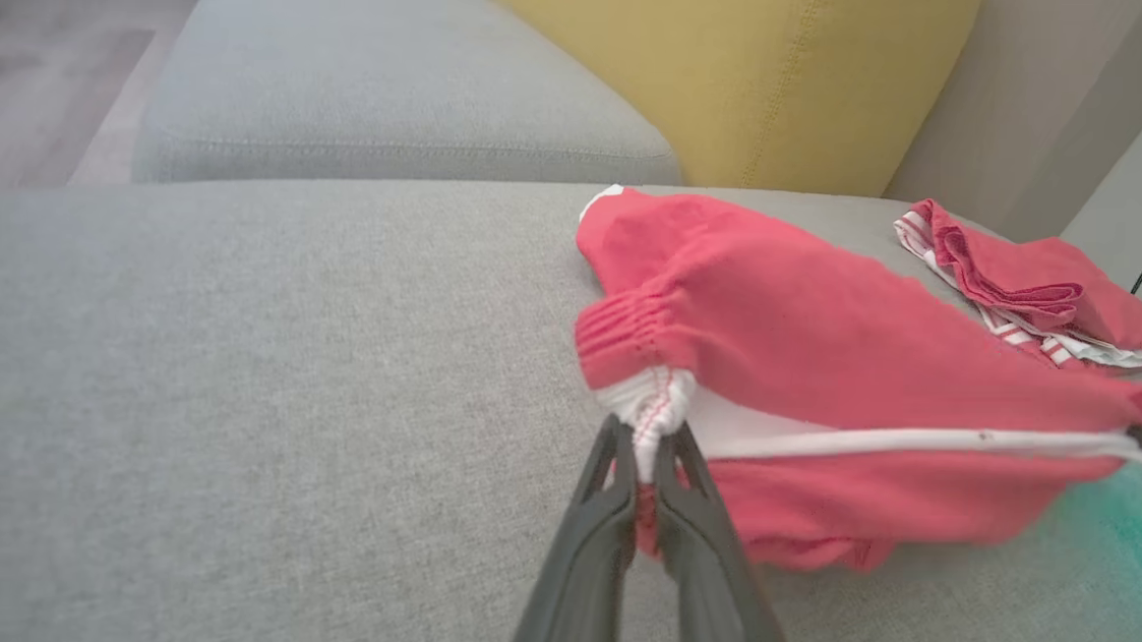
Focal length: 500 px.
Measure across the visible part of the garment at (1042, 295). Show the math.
Actual size: about 19.0 cm
Edge pixels: (927, 200), (1132, 369)
Apparent size = sqrt((1132 - 927)^2 + (369 - 200)^2) = 266 px
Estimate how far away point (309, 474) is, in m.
0.154
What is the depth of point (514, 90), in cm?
55.9
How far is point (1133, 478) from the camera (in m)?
0.264
